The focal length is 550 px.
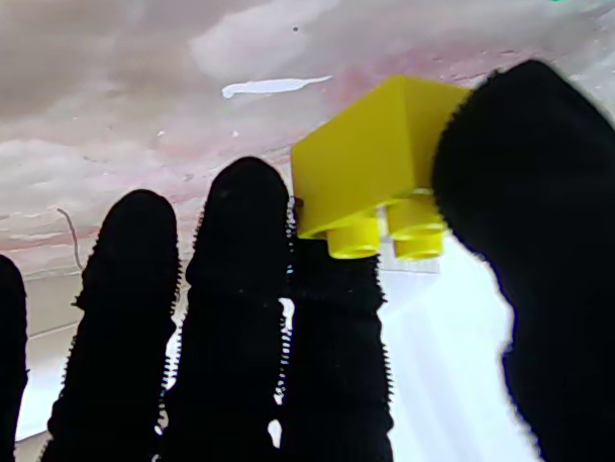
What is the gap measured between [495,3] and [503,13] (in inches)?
0.43

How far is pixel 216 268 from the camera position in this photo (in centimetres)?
11.0

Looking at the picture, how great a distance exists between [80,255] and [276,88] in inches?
10.09

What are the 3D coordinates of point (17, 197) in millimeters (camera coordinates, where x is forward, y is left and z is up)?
(252, 142, 17)

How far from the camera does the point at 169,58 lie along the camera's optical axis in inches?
6.79

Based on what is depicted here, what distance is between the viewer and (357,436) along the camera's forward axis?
113mm

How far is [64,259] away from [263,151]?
0.215 m

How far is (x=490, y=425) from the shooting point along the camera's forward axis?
0.664 m

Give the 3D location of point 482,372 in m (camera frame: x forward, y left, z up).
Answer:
(0.683, -0.195, -0.164)

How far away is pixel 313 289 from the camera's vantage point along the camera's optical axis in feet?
0.403

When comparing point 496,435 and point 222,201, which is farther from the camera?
point 496,435

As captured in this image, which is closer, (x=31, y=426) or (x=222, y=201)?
(x=222, y=201)

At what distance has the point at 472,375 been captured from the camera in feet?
2.214

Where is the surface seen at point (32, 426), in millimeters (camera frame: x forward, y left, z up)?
(418, 226, -162)

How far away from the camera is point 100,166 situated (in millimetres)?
242

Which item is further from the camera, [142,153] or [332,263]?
[142,153]

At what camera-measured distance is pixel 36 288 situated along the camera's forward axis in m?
0.452

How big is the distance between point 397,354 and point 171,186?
41.6 cm

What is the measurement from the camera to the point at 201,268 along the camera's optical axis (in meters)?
0.110

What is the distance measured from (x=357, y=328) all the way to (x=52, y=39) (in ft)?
0.369

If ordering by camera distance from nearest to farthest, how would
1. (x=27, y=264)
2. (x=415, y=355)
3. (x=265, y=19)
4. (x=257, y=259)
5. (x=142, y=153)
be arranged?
1. (x=257, y=259)
2. (x=265, y=19)
3. (x=142, y=153)
4. (x=27, y=264)
5. (x=415, y=355)

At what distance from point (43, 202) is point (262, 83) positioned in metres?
0.141

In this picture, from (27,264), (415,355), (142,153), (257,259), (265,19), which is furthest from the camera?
(415,355)
